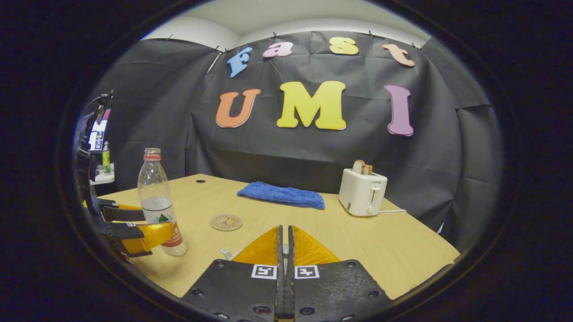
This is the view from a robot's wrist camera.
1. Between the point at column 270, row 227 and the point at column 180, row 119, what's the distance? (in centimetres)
Straight line: 99.0 centimetres.
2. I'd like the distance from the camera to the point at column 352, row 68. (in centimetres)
I'd say 57.1 centimetres.
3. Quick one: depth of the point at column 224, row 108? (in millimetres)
Around 821 millimetres.
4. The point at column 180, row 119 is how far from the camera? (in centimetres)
It's roughly 74.7 centimetres from the lens.
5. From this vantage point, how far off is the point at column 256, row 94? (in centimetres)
Close to 76.8 centimetres.
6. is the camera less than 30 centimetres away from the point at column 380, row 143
No
